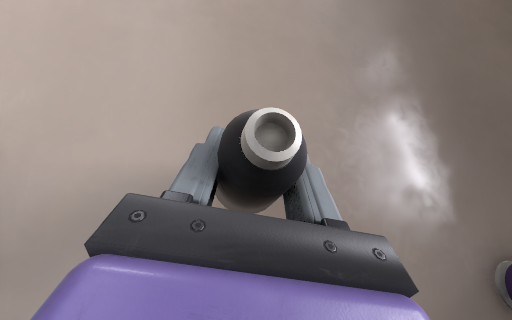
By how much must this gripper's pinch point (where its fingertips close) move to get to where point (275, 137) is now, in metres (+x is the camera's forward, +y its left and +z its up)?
(-0.065, -0.009, 0.003)

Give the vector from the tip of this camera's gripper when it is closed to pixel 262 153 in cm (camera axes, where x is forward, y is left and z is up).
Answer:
(-7.5, -0.3, -0.5)

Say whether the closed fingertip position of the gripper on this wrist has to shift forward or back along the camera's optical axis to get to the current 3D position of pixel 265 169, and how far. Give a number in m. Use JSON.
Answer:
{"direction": "back", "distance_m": 0.066}

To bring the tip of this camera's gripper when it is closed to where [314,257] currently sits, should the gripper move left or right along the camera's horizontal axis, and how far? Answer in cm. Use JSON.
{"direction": "right", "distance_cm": 1.8}

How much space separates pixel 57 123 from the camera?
0.224 metres

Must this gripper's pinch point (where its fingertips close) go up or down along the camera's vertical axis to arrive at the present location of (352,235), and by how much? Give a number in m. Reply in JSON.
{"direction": "down", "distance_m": 0.035}

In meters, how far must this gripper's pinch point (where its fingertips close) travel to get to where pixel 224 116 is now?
0.125

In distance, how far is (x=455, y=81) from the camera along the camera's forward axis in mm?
351

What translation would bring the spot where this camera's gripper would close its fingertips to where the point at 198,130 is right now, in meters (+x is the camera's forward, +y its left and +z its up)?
(0.095, 0.074, 0.031)

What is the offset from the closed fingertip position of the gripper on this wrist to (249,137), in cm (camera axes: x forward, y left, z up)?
(-7.4, 0.3, 0.2)

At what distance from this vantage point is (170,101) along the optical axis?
254 mm

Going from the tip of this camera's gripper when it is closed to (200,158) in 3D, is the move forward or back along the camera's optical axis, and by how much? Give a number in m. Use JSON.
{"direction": "back", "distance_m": 0.050}

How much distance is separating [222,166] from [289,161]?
34 mm

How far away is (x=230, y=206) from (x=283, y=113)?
0.316 feet

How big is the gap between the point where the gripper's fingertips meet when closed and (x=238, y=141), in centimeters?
6.4

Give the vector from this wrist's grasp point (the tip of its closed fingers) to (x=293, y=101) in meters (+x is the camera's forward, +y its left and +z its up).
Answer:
(0.131, -0.055, 0.079)

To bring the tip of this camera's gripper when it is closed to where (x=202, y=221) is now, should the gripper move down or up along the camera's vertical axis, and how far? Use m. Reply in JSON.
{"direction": "down", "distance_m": 0.027}

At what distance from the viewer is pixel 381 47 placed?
34.6 cm

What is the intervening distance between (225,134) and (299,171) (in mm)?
42

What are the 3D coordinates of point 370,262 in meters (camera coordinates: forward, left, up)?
(0.062, -0.037, -0.033)
